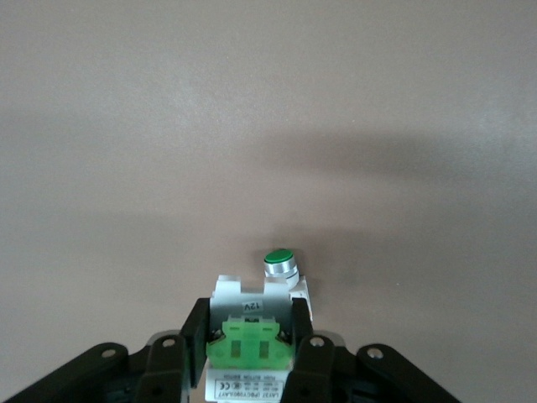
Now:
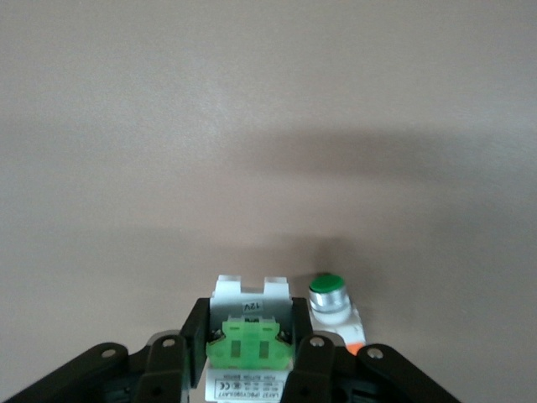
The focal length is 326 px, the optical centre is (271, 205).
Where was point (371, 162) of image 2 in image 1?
[318, 153]
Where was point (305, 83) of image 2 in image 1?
[263, 84]
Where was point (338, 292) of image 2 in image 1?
[288, 263]
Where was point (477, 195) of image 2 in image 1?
[407, 183]
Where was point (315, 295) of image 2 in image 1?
[267, 266]
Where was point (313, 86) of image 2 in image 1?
[269, 87]
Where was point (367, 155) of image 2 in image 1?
[315, 147]
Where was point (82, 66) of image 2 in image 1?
[73, 64]
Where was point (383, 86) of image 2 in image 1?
[328, 89]
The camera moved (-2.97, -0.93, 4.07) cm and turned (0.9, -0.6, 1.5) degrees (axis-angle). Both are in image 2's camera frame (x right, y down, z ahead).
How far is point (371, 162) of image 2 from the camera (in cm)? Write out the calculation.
In image 1: (318, 153)
Lens distortion: small
With the camera's turn undone = (318, 153) rotated by (-0.9, 0.6, -1.5) degrees = (320, 157)
Parallax in x = 320 - 371 = -51 px
Pixels from centre = 320 - 271 = 49 px
Depth = (focal length * move right - pixels from centre * move ahead) / parallax = (326 * (-2.97) - 49 * 4.07) / (-51) = (-968.22 - 199.43) / (-51) = -1167.65 / (-51) = 22.9 cm
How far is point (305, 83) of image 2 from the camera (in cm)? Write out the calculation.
In image 1: (263, 84)
Lens distortion: small
With the camera's turn undone = (263, 84) rotated by (-0.9, 0.6, -1.5) degrees = (263, 90)
Parallax in x = 263 - 305 = -42 px
Pixels from centre = 263 - 271 = -8 px
Depth = (focal length * move right - pixels from centre * move ahead) / parallax = (326 * (-2.97) - (-8) * 4.07) / (-42) = (-968.22 - (-32.56)) / (-42) = -935.66 / (-42) = 22.3 cm
